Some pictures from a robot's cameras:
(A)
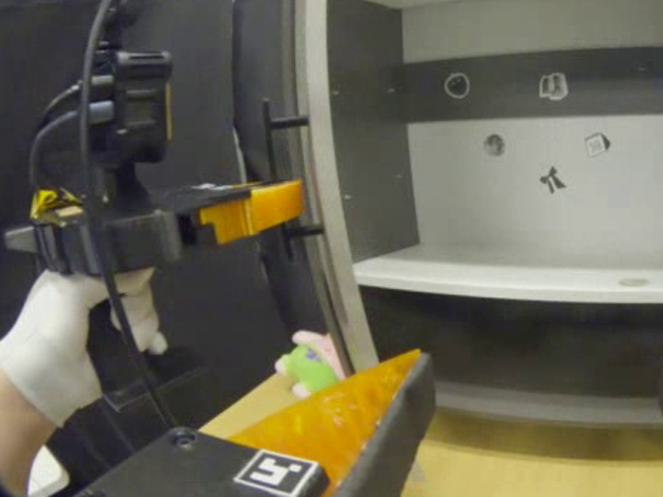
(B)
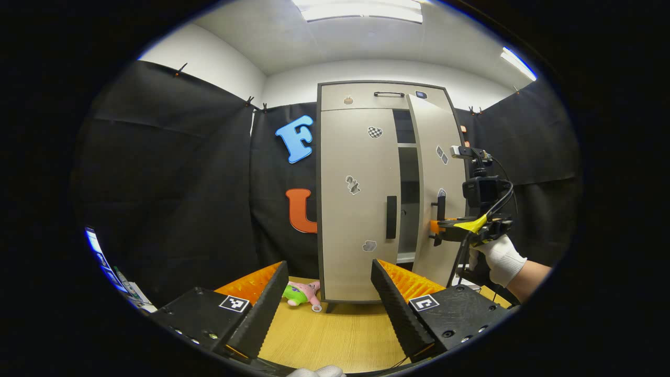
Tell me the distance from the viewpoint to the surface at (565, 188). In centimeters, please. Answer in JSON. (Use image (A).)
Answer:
{"result_cm": 71.1}
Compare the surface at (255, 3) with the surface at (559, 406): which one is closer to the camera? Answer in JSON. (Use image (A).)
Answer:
{"result": "surface at (559, 406)"}
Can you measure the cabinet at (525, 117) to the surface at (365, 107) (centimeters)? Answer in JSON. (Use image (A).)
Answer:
{"result_cm": 27.7}
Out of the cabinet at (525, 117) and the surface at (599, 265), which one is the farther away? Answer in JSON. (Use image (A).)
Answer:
{"result": "cabinet at (525, 117)"}
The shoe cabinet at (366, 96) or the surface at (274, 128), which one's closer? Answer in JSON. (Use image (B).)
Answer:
{"result": "shoe cabinet at (366, 96)"}
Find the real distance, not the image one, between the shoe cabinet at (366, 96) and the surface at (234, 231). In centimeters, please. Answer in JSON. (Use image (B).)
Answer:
{"result_cm": 96.4}
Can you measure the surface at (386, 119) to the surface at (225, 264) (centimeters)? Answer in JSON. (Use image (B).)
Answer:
{"result_cm": 106.3}
